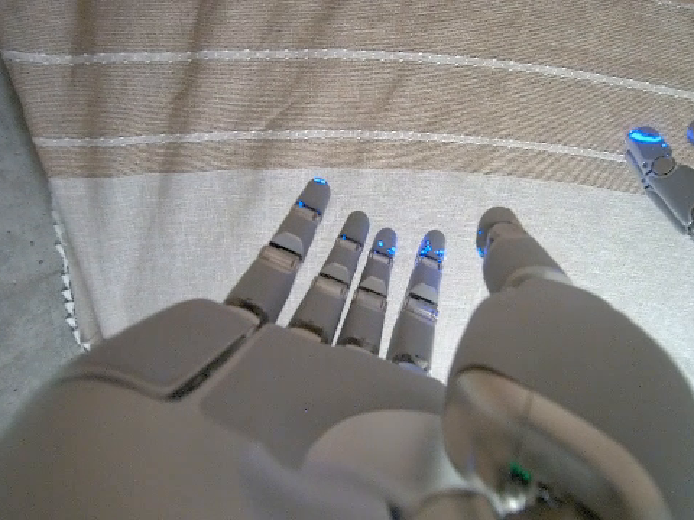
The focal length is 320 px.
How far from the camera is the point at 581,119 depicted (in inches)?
20.65

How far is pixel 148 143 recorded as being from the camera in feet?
1.926

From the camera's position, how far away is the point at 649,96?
0.502 meters

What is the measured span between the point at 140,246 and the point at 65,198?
130mm

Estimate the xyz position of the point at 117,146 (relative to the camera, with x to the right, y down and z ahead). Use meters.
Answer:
(-0.376, -0.174, 0.590)

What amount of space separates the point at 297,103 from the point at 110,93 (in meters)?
0.288

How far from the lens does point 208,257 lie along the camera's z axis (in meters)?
0.665

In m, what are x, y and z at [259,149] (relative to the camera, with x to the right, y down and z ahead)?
(-0.146, -0.175, 0.581)

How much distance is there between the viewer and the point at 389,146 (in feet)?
1.852

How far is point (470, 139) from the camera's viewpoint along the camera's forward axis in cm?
55.0

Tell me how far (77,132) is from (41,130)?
0.175ft

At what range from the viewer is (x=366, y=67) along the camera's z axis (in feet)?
1.711

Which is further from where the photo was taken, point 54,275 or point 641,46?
point 54,275

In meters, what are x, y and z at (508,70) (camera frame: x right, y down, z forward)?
(0.265, -0.286, 0.507)

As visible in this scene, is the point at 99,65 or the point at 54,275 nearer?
the point at 99,65

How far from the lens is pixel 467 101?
1.736 ft

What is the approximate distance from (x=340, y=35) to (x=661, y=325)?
2.910ft

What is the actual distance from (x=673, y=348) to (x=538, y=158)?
59.4 cm

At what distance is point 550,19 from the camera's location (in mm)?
477

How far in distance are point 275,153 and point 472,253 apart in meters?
0.411
